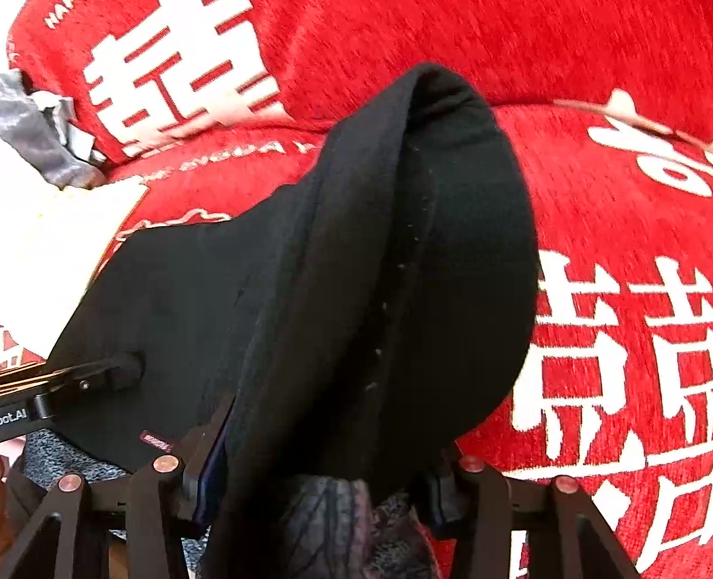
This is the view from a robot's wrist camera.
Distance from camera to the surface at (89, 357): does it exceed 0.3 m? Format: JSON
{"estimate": false}
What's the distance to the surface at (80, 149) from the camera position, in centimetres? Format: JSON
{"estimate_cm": 46.7}
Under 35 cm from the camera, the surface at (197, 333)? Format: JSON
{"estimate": true}
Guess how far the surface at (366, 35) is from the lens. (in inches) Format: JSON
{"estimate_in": 12.0}
